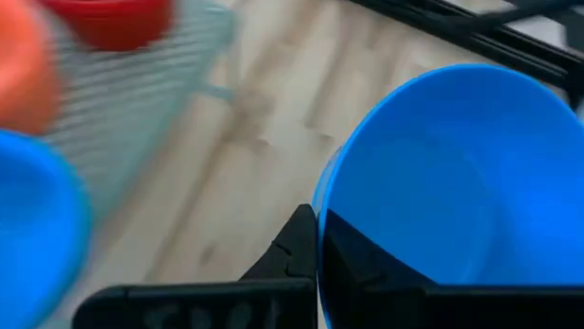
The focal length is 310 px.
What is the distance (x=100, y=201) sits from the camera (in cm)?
20.7

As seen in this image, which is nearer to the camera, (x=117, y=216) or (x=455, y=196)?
(x=455, y=196)

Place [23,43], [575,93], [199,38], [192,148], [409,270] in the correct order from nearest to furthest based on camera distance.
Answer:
[409,270]
[23,43]
[199,38]
[192,148]
[575,93]

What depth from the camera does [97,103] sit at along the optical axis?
23.6 centimetres

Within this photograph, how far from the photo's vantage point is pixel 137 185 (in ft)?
1.150

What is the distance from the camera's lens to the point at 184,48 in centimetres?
27.3

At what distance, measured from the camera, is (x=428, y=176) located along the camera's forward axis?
0.473 feet

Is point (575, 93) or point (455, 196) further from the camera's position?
point (575, 93)

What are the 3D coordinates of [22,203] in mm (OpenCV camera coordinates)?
(-164, 24, 183)

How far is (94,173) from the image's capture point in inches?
8.43

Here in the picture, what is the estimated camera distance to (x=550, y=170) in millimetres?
129

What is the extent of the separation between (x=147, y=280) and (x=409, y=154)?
293 millimetres

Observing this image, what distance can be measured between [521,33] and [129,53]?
0.658m

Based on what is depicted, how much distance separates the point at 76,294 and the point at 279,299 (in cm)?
35.5

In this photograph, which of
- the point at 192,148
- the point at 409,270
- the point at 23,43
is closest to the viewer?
the point at 409,270

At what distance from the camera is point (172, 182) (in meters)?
0.359

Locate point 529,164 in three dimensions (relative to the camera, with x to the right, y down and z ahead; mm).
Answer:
(105, 0, 134)

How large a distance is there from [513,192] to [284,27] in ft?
1.441

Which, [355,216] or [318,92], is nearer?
[355,216]

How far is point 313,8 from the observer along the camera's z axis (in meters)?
0.526

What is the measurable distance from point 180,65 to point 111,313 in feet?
0.858

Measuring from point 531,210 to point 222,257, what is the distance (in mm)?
282

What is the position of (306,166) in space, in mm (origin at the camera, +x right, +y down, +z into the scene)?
(19, 3, 398)
